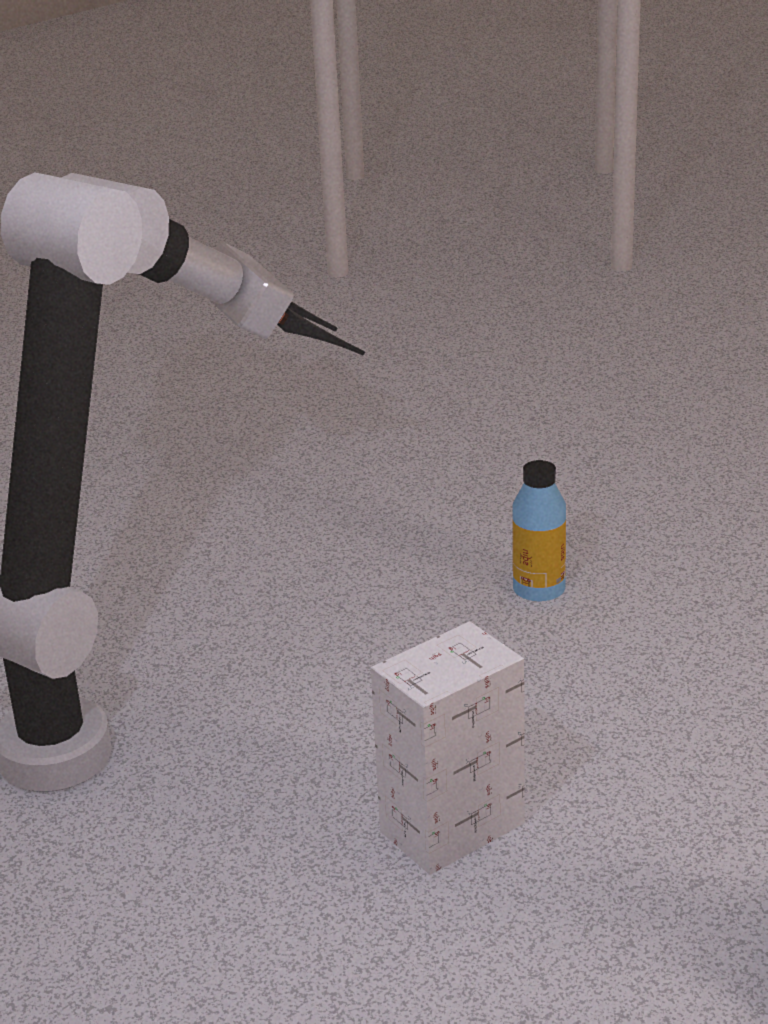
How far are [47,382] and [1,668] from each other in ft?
1.207

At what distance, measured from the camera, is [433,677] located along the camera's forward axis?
1.265 meters

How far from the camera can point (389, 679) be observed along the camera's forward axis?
126.5cm

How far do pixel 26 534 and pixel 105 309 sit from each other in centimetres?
97.1

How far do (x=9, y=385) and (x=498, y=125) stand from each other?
3.634 feet

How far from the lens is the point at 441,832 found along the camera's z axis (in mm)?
1303

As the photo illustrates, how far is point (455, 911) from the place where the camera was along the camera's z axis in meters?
1.282

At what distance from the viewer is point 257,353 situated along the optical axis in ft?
6.992

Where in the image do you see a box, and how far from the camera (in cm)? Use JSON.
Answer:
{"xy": [449, 745], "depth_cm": 126.9}

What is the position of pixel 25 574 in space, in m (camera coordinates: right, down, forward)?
(-0.279, 0.049, 1.351)

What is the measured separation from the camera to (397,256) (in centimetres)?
238.1

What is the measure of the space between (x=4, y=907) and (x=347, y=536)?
577 mm

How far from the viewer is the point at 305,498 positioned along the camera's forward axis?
5.966 feet

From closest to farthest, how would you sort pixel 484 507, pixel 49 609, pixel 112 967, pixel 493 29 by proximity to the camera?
pixel 112 967 → pixel 49 609 → pixel 484 507 → pixel 493 29

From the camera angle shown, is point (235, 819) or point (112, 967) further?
point (235, 819)

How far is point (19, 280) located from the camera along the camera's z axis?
236.6 centimetres

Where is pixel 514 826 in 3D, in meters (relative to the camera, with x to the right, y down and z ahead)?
(0.102, 0.246, 1.355)

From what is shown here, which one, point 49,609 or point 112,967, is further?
point 49,609
